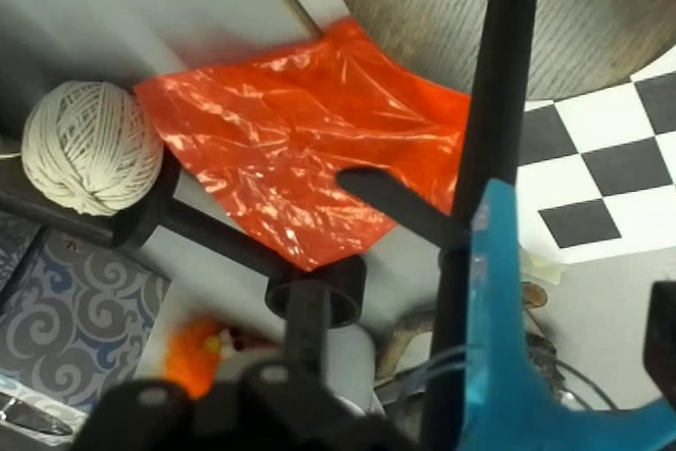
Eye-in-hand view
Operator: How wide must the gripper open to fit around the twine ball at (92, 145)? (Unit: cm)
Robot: Something like 7.7 centimeters.
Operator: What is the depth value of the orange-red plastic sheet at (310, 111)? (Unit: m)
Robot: Roughly 0.398 meters from the viewpoint.
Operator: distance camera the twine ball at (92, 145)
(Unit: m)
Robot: Maybe 0.416 meters.
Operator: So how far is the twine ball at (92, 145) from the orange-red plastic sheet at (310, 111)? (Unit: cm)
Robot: Straight line: 12.4 centimeters.
